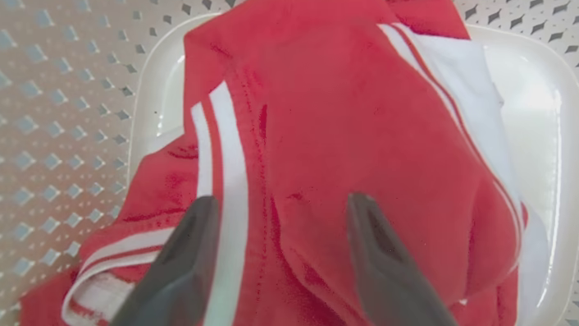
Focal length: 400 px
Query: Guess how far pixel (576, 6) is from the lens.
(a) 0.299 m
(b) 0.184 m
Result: (b)
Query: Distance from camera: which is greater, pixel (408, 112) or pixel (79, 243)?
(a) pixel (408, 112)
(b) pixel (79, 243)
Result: (b)
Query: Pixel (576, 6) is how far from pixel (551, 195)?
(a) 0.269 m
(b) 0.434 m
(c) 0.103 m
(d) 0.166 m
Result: (c)
